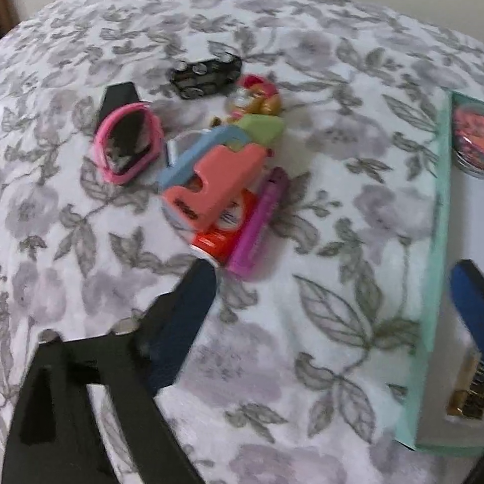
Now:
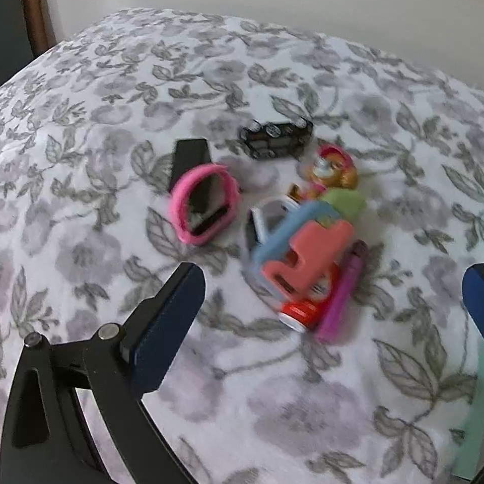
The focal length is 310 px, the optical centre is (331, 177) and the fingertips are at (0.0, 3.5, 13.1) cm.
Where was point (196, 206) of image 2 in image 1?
[123, 149]
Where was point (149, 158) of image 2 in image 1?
[88, 111]
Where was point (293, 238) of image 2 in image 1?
[197, 163]
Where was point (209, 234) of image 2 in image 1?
[132, 173]
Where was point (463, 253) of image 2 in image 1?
[402, 183]
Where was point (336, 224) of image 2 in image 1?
[246, 147]
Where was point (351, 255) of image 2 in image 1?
[268, 183]
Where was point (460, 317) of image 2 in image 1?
[398, 251]
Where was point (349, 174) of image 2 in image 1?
[271, 101]
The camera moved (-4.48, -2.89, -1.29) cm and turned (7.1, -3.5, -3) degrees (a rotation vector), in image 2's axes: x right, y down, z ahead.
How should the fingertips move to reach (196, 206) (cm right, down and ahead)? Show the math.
Match in image 1: (123, 149)
Lens distortion: too large to triangulate
Estimated depth ≈ 23.4 cm
Right of the camera ≈ -11.0 cm
Down from the camera ≈ 2.4 cm
Offset = (right, down, depth) − fingertips = (-11.0, 2.4, 23.4) − (0.0, 3.5, 13.1) = (-11.0, -1.1, 10.3) cm
Would the fingertips close on that exact spot? no
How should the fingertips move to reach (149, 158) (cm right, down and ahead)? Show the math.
Match in image 1: (88, 111)
Lens distortion: too large to triangulate
Estimated depth ≈ 27.2 cm
Right of the camera ≈ -18.3 cm
Down from the camera ≈ -1.9 cm
Offset = (right, down, depth) − fingertips = (-18.3, -1.9, 27.2) − (0.0, 3.5, 13.1) = (-18.3, -5.4, 14.1) cm
Would the fingertips close on that exact spot? no
